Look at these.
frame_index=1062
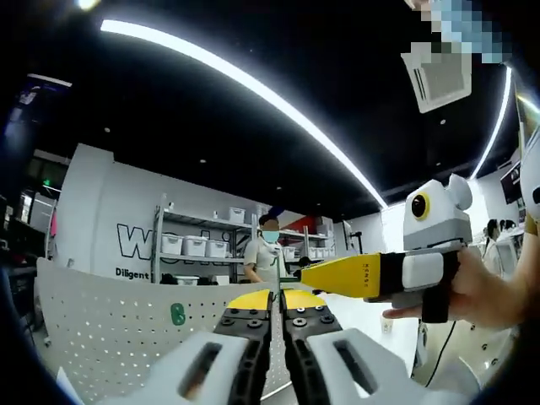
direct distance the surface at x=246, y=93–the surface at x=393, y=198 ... 4.95 meters
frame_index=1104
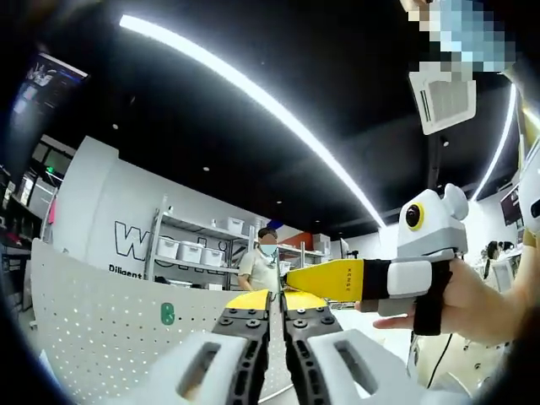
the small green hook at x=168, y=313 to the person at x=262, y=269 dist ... 1.50 meters
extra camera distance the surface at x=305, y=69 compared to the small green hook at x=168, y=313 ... 1.08 meters
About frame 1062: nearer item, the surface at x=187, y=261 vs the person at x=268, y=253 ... The person at x=268, y=253
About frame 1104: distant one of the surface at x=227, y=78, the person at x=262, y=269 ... The person at x=262, y=269
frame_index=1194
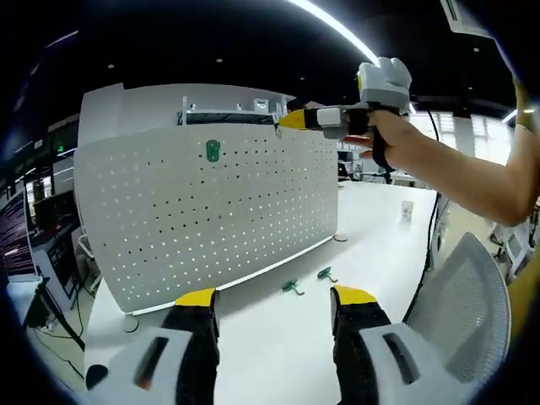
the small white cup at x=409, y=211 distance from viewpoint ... 0.68 meters
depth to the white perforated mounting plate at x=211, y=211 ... 0.35 meters
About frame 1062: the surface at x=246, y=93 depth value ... 1.58 meters
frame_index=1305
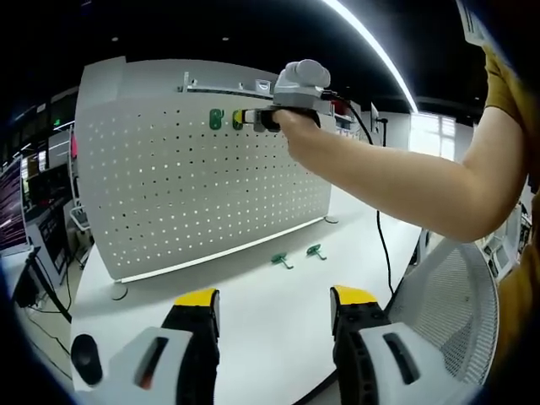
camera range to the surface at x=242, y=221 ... 0.43 meters
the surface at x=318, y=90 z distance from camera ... 0.20 meters
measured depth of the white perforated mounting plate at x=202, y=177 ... 0.34 meters
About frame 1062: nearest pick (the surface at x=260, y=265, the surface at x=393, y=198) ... The surface at x=260, y=265
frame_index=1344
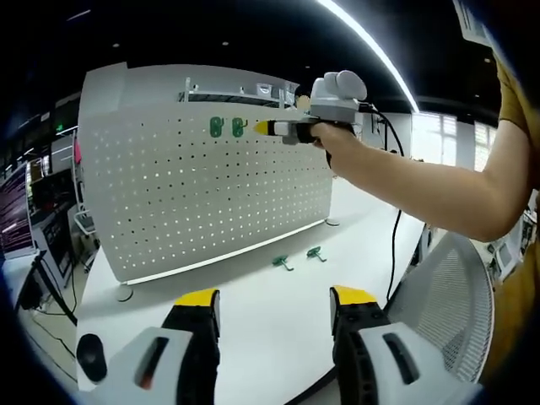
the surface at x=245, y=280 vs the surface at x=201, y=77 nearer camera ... The surface at x=245, y=280
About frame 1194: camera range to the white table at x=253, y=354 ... 0.21 meters
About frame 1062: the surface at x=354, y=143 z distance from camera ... 2.43 meters
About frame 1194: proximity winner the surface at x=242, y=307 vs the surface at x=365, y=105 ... The surface at x=365, y=105
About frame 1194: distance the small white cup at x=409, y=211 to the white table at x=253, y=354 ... 0.86 meters
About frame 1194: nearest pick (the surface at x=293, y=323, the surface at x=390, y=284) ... The surface at x=293, y=323
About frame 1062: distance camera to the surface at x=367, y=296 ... 0.08 meters
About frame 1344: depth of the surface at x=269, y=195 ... 0.47 meters
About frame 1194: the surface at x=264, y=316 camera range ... 0.30 meters
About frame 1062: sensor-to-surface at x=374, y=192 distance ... 3.77 meters
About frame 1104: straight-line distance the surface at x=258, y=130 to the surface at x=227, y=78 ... 0.89 meters
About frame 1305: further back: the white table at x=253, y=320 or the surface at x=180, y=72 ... The surface at x=180, y=72
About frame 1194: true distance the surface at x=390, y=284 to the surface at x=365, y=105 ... 0.38 meters
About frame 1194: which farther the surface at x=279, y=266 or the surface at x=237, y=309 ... The surface at x=279, y=266
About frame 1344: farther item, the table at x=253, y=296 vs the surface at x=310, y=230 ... The surface at x=310, y=230
